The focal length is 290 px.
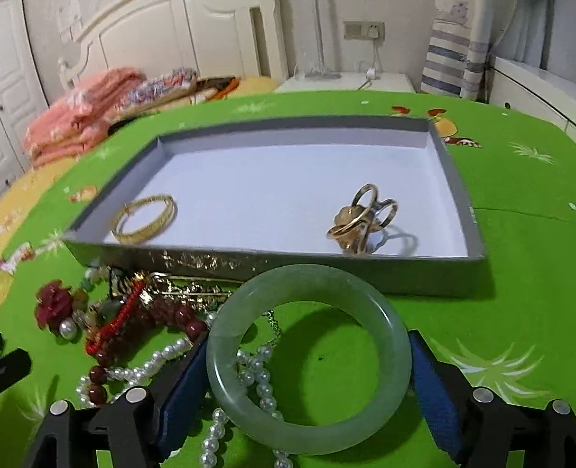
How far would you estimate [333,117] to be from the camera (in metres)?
0.26

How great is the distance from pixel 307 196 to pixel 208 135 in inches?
5.88

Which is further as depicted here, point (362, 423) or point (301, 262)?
point (301, 262)

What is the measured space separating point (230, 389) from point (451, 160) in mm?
191

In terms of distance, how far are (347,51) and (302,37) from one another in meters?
0.20

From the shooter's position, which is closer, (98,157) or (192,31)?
(98,157)

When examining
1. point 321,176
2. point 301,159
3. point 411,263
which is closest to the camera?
point 411,263

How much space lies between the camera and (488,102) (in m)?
0.63

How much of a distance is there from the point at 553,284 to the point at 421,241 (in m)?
0.10

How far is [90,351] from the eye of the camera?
13.8 cm

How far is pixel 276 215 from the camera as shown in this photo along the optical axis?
204 mm

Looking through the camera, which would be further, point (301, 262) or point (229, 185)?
point (229, 185)

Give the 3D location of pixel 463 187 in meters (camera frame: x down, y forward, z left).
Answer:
(-0.031, 0.154, -0.105)

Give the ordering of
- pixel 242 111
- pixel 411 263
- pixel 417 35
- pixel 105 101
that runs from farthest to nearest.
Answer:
pixel 105 101
pixel 417 35
pixel 242 111
pixel 411 263

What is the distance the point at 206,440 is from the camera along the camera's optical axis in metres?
0.10

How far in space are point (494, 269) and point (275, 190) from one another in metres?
0.17

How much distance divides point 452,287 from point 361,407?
0.249 ft

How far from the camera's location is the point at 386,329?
0.337 feet

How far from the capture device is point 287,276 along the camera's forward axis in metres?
0.12

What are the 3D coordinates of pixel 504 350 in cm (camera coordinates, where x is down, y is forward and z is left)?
(5.6, 10.7, -10.7)

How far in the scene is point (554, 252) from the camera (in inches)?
5.53

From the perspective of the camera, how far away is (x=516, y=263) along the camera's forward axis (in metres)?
0.14

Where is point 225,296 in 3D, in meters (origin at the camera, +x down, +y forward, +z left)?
(0.034, 0.156, 0.035)
